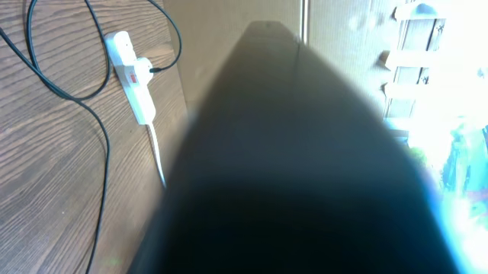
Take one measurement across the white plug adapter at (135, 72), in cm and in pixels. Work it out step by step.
True size ≈ 20.0 cm
Endpoints: (118, 32), (154, 116)
Size in pixels = √((154 − 118)² + (116 − 32)²) = 91 px
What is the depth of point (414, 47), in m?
0.789
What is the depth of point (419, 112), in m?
0.908
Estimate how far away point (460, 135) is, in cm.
95.6
